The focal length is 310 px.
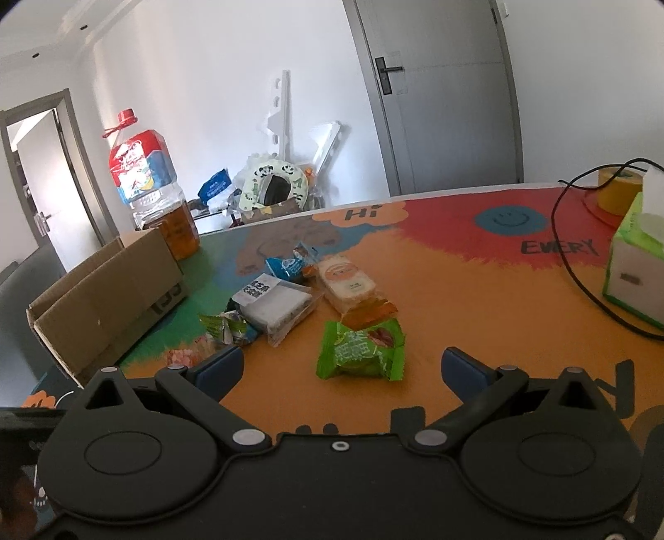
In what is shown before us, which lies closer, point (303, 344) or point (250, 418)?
point (250, 418)

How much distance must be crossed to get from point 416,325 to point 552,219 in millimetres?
214

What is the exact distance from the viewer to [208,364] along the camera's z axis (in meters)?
0.099

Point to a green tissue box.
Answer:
(635,270)

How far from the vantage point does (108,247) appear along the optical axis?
15.28 inches

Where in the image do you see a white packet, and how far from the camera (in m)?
(274, 303), 0.267 m

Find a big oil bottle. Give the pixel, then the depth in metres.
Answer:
(150, 195), 0.444 metres

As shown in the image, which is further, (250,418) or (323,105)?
(323,105)

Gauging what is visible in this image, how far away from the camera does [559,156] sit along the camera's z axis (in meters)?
1.082

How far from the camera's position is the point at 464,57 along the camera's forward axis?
4.436 feet

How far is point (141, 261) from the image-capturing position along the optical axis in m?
0.310

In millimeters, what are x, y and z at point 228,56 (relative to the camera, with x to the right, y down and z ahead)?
(-736, -1408, 1545)

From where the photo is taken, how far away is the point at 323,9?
1325 millimetres

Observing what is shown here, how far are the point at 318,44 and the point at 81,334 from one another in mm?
1878

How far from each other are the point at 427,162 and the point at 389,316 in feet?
5.713

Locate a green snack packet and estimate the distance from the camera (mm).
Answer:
[361,349], 197 mm

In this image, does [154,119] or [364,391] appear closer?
[364,391]

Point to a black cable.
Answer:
[599, 304]

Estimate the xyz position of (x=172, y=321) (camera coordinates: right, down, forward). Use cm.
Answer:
(-20.6, 5.9, 33.5)

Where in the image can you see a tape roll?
(618, 193)

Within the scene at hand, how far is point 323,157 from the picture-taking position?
1.739 m

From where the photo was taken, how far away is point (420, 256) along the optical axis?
0.326 metres

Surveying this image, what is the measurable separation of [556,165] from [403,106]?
3.049 feet
